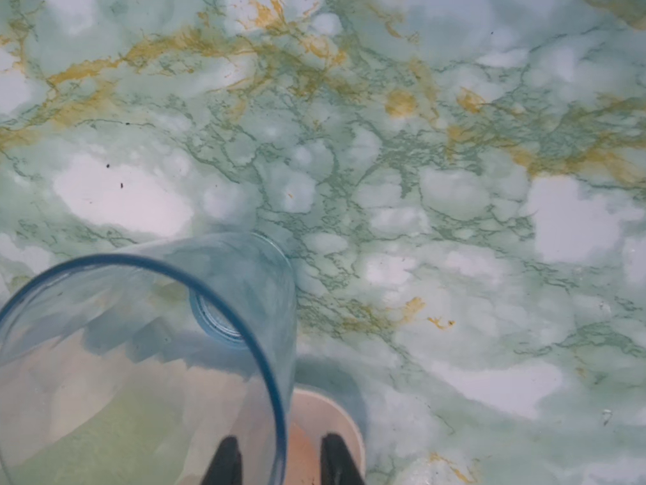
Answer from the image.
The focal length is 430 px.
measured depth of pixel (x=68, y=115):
0.233 m.
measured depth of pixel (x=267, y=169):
0.234 m.
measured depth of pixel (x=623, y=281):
0.236 m.
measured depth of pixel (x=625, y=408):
0.246 m.
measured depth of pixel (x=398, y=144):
0.230 m.
